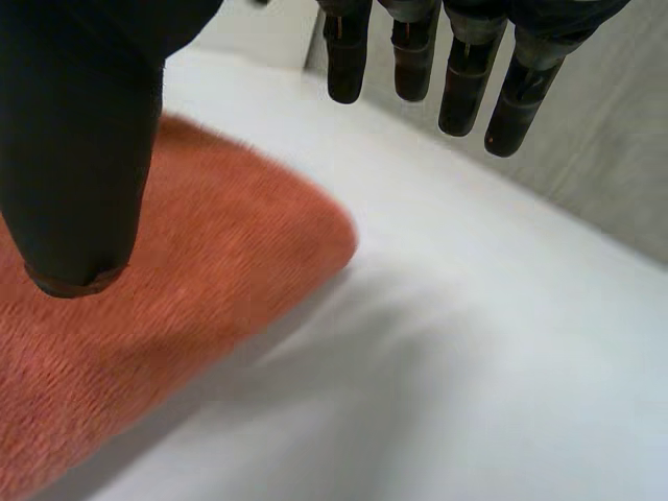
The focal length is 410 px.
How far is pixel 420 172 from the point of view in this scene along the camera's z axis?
513 mm

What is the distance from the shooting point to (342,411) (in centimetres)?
18.4

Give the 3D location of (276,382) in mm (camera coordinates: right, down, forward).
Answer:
(-24, 61, 185)

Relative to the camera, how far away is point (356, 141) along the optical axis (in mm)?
537

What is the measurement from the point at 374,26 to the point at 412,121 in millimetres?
197

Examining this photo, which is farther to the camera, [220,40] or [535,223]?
[220,40]

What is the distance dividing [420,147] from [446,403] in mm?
480

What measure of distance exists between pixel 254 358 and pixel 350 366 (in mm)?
48

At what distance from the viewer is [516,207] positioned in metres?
0.52

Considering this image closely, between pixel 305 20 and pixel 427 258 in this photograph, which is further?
pixel 305 20

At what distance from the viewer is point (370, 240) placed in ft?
1.06

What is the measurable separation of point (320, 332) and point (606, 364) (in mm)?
207

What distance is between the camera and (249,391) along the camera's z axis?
7.00 inches

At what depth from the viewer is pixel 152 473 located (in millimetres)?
141

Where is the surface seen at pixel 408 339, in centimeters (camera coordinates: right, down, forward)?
(4.5, 5.3, 23.7)

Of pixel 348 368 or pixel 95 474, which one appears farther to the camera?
pixel 348 368

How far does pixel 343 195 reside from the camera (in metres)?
0.38
